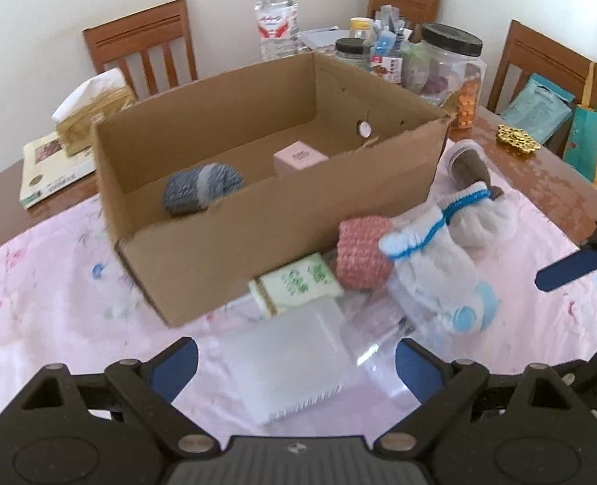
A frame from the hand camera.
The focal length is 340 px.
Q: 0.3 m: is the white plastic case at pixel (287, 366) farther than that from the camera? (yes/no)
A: no
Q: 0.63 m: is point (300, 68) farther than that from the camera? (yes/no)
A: no
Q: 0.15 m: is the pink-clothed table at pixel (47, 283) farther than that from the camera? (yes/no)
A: yes
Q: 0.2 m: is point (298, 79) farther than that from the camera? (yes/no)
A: yes
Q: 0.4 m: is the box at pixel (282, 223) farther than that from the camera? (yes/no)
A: no
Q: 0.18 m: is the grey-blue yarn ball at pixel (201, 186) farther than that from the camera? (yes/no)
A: yes
